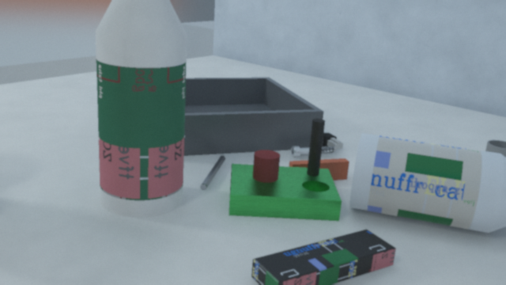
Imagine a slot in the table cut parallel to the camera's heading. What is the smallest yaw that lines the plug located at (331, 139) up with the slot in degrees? 28
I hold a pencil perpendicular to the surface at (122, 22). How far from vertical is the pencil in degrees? 62
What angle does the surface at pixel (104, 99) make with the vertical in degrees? 0
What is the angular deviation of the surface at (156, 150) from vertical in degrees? 0
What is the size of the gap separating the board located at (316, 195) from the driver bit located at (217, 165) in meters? 0.016
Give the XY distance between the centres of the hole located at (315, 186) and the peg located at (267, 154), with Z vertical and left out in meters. 0.046
